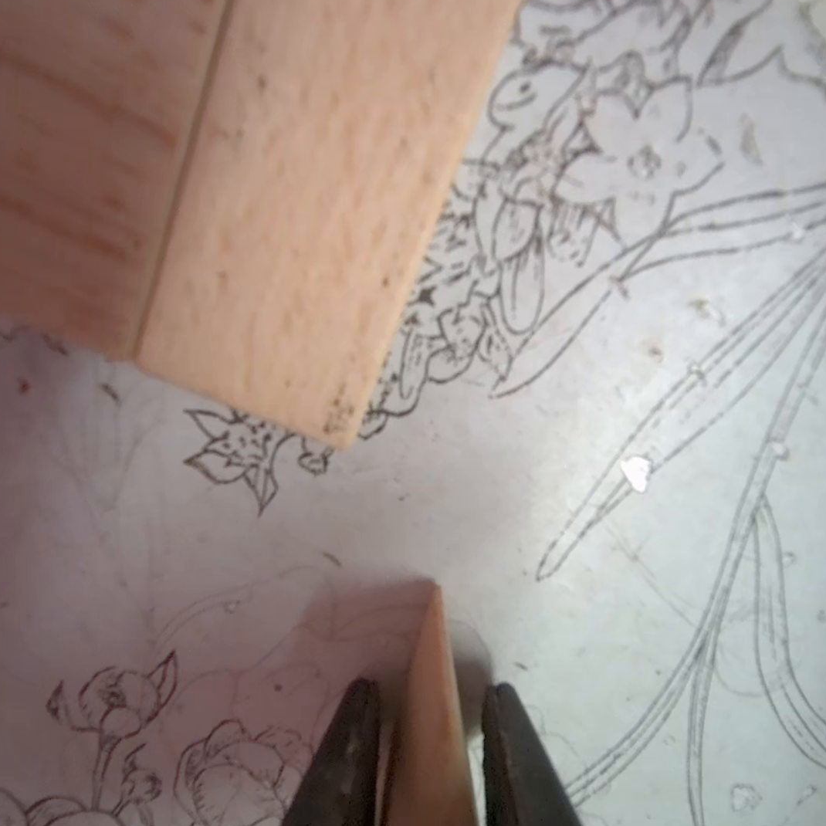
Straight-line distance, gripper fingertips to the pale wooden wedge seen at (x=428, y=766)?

0.7 inches.

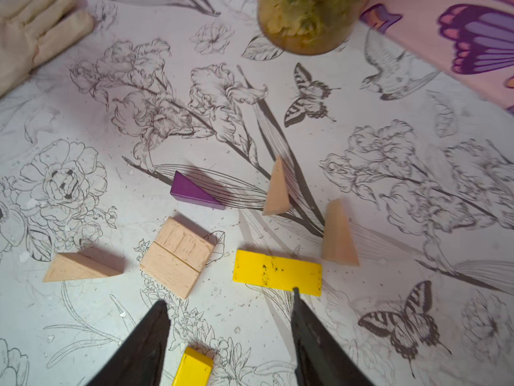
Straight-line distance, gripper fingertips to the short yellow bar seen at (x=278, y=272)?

5.6 inches.

